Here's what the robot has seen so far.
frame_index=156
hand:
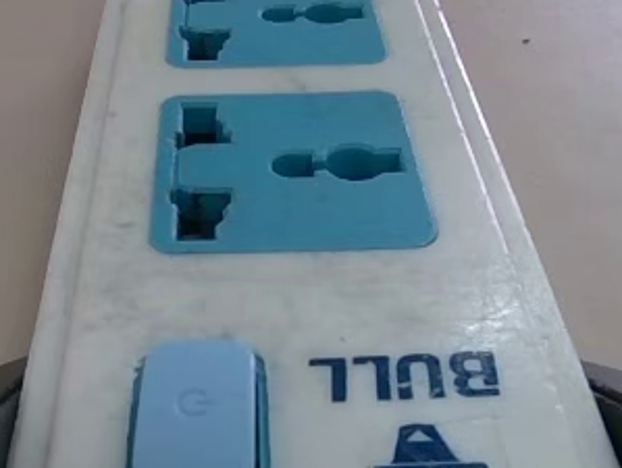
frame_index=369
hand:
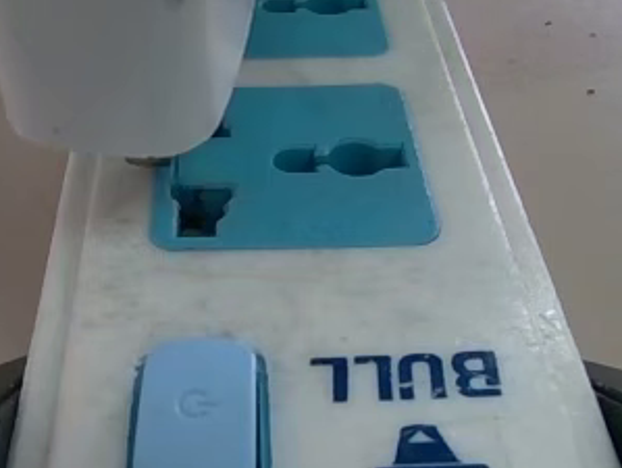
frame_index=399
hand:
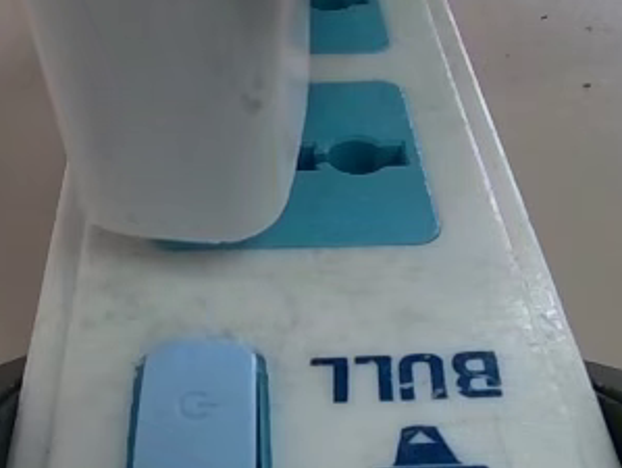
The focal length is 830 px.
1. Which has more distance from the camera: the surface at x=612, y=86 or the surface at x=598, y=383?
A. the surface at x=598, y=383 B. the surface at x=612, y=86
B. the surface at x=612, y=86
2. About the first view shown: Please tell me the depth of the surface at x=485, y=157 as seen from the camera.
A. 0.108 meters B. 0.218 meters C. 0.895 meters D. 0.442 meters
A. 0.108 meters
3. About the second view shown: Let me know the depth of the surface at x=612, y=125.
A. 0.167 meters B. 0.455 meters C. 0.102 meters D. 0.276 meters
A. 0.167 meters
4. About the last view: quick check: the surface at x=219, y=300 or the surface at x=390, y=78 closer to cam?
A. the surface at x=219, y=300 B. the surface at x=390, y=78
A. the surface at x=219, y=300
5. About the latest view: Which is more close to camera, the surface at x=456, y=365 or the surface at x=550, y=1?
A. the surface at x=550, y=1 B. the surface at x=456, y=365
B. the surface at x=456, y=365
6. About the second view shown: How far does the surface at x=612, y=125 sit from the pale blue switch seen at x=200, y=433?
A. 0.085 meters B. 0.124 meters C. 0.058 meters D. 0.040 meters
B. 0.124 meters
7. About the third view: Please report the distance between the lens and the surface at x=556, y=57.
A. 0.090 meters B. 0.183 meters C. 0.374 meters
B. 0.183 meters
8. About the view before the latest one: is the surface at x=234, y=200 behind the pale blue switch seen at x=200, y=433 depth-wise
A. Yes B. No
A. Yes
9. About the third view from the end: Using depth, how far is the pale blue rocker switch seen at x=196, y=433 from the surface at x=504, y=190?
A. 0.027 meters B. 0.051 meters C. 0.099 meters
B. 0.051 meters
